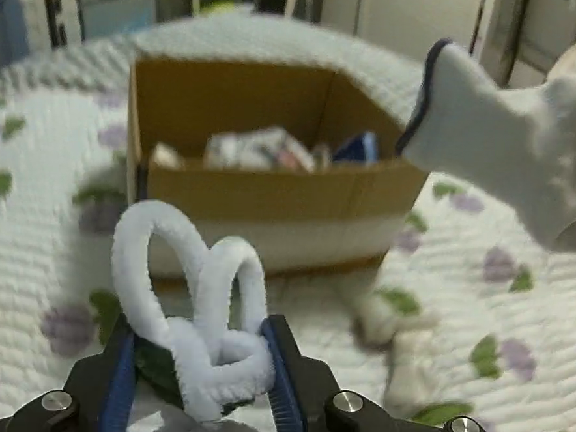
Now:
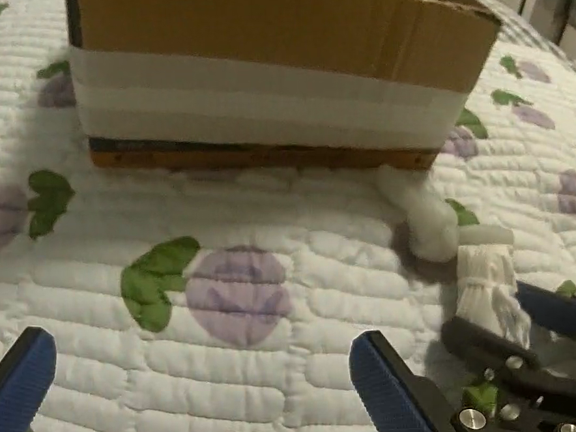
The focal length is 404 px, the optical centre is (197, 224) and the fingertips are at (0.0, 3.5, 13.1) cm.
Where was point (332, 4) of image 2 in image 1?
[311, 187]
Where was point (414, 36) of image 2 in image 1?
[367, 193]
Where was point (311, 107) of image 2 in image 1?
[295, 246]
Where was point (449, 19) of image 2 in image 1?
[393, 175]
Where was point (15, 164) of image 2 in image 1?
[72, 284]
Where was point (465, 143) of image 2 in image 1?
[409, 239]
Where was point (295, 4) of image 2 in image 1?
[288, 189]
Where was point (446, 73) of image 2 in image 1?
[391, 206]
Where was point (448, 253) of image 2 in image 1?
[388, 339]
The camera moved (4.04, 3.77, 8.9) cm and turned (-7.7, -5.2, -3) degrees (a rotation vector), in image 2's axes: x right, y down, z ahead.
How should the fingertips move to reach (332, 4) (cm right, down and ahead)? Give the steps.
Same point in image 1: (311, 187)
Lens distortion: too large to triangulate
Estimated depth ≈ 13.9 cm
Right of the camera ≈ 5.4 cm
Down from the camera ≈ -8.9 cm
Offset = (right, down, depth) − fingertips = (5.4, -8.9, 13.9) − (0.0, 3.5, 13.1) = (5.4, -12.4, 0.8) cm
Would the fingertips close on that exact spot? no
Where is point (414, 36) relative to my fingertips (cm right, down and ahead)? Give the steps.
Same point in image 1: (367, 193)
Lens distortion: too large to triangulate
Estimated depth ≈ 15.0 cm
Right of the camera ≈ 9.9 cm
Down from the camera ≈ -8.6 cm
Offset = (right, down, depth) − fingertips = (9.9, -8.6, 15.0) − (0.0, 3.5, 13.1) = (9.9, -12.1, 1.9) cm
Would the fingertips close on that exact spot? no
